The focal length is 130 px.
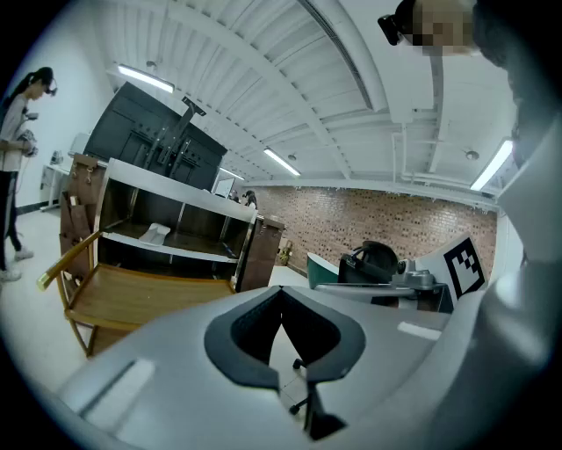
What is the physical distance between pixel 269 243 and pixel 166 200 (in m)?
0.78

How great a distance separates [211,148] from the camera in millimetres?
1148

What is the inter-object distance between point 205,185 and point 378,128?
2.63m

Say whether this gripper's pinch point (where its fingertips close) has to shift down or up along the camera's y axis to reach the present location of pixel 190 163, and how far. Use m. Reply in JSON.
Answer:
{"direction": "up", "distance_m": 0.582}

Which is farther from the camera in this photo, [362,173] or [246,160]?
[246,160]

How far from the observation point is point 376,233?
2.52 m

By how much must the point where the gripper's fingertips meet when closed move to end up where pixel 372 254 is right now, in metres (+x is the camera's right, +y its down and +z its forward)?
(0.449, 0.099, 0.471)

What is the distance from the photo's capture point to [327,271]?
2390 mm

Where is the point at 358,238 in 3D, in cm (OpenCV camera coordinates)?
(173.8, 32.9, 273.5)

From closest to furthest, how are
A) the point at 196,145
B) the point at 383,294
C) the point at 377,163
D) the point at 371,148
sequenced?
the point at 383,294 → the point at 196,145 → the point at 371,148 → the point at 377,163

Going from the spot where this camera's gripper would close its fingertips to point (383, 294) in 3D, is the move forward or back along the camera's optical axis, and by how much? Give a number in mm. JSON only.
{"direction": "back", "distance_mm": 20}

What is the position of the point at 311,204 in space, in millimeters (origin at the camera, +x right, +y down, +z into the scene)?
(878, -583, 3835)

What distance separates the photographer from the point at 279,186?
16.407ft

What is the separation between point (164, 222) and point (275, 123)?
2658 millimetres

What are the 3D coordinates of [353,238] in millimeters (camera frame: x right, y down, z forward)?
(1648, 335, 2814)

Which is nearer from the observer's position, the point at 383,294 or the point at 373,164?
the point at 383,294

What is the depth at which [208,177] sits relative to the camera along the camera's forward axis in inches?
47.79

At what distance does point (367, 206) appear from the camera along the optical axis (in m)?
2.78

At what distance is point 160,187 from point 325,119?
8.280ft

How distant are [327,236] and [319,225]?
16.18 inches

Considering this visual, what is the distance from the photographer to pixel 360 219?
282.3cm

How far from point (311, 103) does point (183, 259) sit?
259.1 centimetres

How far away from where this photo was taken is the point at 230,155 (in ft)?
14.02

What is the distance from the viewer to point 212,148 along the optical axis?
3.806ft

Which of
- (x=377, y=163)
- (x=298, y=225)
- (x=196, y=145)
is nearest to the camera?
(x=196, y=145)

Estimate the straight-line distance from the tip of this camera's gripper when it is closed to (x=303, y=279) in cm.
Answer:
313.7

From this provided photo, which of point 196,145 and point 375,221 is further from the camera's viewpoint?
point 375,221
